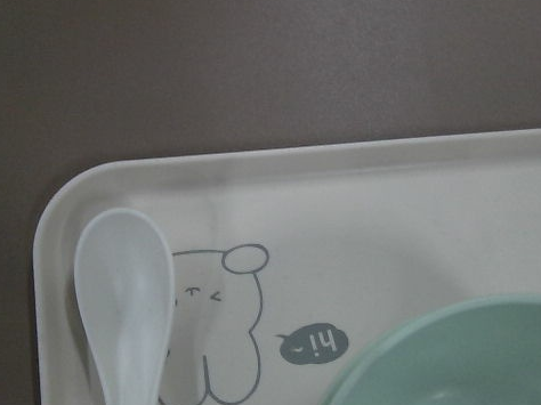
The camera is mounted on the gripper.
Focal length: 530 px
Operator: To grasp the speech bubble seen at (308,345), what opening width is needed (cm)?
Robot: 1.6 cm, roughly.
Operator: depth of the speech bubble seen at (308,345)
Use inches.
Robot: 8.5 in from the camera.
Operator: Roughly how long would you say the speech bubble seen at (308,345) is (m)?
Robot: Maybe 0.029 m.
